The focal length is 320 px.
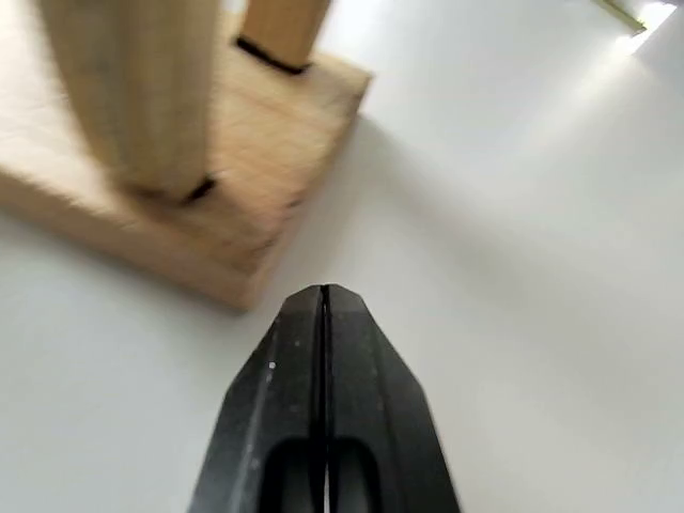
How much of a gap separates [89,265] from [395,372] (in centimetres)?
9.8

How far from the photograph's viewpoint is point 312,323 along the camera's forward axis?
72 mm

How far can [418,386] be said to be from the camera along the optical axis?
62 millimetres

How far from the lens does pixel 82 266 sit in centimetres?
10.0

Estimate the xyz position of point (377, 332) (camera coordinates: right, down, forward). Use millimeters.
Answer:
(10, 13, 71)

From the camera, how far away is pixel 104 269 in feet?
0.332

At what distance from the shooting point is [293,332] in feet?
0.225

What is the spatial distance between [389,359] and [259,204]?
70 mm

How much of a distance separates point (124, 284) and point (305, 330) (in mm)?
67

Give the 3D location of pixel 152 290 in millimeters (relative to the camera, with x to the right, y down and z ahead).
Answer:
(-56, 5, 101)

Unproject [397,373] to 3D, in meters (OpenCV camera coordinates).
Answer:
(0.012, 0.019, 0.063)

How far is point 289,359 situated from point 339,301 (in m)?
0.020

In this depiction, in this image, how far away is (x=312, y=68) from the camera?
0.544 feet

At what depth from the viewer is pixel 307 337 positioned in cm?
6.8

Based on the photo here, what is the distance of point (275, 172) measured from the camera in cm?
12.0

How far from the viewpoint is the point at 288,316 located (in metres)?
0.073
